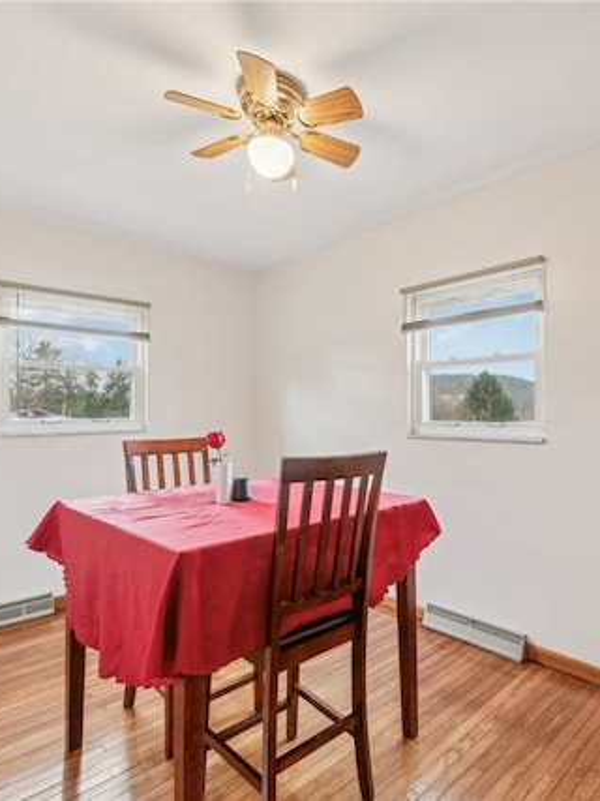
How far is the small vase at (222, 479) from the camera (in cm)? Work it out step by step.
Opposite edges: (222, 460), (222, 504)
True span ≈ 16.8 cm
Apparent span = 504 − 460 = 44 px
Focal length ≈ 510 px
Depth = focal length × true span / apparent span = 510 × 16.8 / 44 = 194.7 cm
